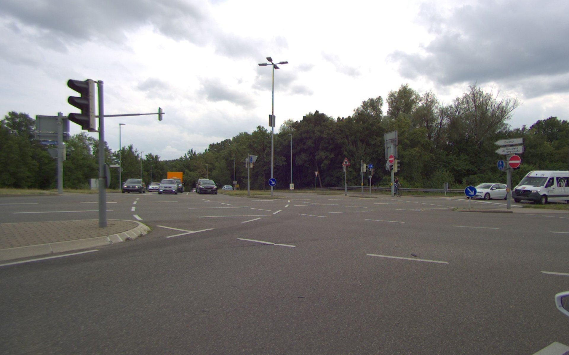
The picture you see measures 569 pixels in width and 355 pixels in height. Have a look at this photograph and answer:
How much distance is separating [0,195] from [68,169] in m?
59.5

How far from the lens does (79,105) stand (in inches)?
274

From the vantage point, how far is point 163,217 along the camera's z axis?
9.70 metres

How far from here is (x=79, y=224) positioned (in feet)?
23.2

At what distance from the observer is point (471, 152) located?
5088 centimetres

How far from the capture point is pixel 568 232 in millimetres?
8836

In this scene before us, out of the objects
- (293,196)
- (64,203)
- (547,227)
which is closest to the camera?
(547,227)

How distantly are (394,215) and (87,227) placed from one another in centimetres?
1057

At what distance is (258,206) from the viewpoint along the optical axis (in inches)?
563

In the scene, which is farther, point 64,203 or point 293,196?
point 293,196

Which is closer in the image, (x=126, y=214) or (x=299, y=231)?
(x=299, y=231)

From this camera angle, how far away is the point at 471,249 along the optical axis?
6243 millimetres

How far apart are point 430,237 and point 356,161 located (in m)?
36.5

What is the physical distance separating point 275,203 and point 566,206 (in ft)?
58.3

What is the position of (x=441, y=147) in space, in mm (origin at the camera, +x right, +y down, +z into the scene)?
(29376, -5868, 55259)

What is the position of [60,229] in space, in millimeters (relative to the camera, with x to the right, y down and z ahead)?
(-4985, 1059, 6436)

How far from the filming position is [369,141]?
43127mm

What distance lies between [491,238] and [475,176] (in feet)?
146

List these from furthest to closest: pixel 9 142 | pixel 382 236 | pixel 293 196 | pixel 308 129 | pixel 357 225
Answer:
pixel 9 142
pixel 308 129
pixel 293 196
pixel 357 225
pixel 382 236

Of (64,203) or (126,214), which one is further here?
(64,203)

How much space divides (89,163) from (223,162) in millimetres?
30597

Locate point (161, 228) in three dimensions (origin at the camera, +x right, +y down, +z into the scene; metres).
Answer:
(-3.29, 1.23, 7.66)

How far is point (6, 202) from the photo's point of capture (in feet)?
40.4
